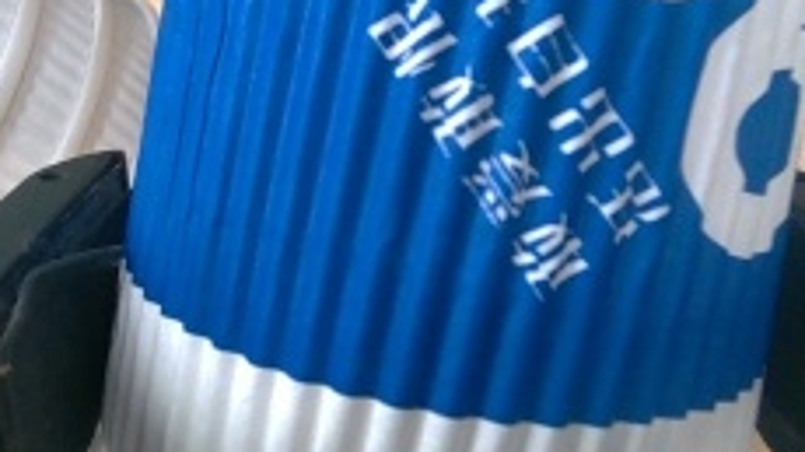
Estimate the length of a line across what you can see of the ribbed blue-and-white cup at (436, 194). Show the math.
Real span: about 5.0 cm
Endpoints: (144, 150), (778, 246)
Span in pixels = sqrt((778 - 144)^2 + (246 - 150)^2) = 641 px
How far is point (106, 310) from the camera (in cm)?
7.2
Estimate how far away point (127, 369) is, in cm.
6.3
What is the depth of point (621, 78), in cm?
4.6
